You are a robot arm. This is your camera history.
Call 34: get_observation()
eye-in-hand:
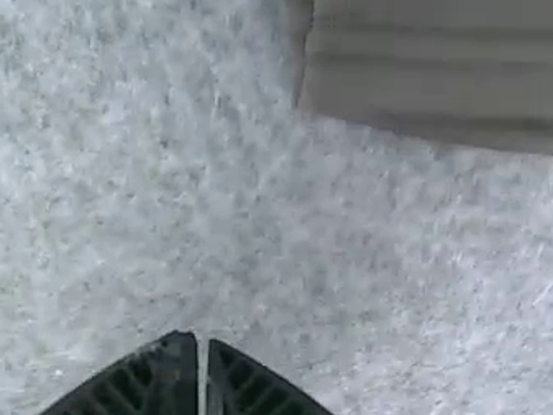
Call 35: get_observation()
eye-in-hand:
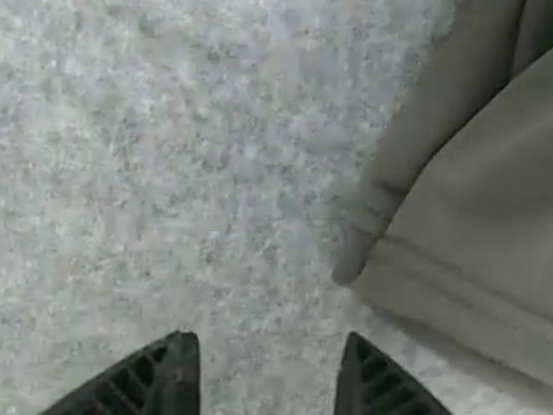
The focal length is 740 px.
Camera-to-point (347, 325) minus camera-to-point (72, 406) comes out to 0.148 metres.
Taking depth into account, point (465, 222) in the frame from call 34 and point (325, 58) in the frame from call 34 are 0.078 metres apart.
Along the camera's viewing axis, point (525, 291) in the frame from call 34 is 0.228 metres out.
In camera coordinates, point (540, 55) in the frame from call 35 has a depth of 0.220 metres.
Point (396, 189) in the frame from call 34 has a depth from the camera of 0.215 metres.
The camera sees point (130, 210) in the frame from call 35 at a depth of 0.239 metres.
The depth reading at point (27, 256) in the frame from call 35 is 0.239 metres.
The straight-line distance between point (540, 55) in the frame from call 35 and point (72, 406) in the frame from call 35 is 0.172 metres.
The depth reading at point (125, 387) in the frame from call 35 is 0.119 metres.
